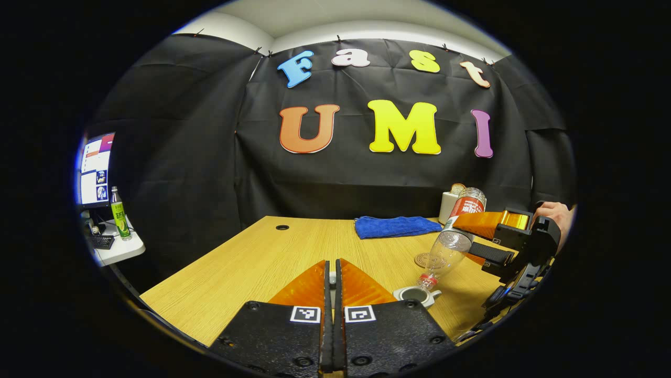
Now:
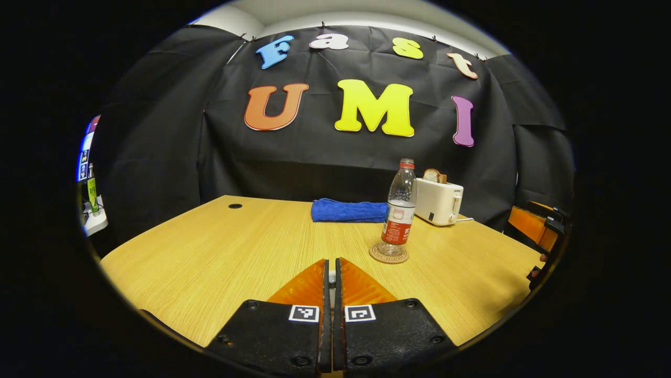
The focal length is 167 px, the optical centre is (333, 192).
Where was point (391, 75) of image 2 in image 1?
[415, 93]
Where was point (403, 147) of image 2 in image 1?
[432, 164]
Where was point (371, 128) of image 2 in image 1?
[403, 148]
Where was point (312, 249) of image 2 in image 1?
[369, 265]
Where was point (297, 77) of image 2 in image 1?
[326, 97]
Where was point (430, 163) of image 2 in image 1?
[456, 177]
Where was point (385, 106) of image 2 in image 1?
[413, 126]
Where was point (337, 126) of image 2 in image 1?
[372, 147]
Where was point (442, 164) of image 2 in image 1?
[466, 177]
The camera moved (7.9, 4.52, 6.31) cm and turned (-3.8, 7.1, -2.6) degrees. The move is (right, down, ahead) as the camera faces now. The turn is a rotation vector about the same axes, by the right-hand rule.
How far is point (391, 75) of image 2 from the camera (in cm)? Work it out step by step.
Same point in image 1: (415, 93)
Lens distortion: too large to triangulate
Depth by eye ~ 58.3 cm
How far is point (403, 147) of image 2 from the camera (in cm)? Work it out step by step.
Same point in image 1: (432, 164)
Lens distortion: too large to triangulate
Depth by eye ~ 63.9 cm
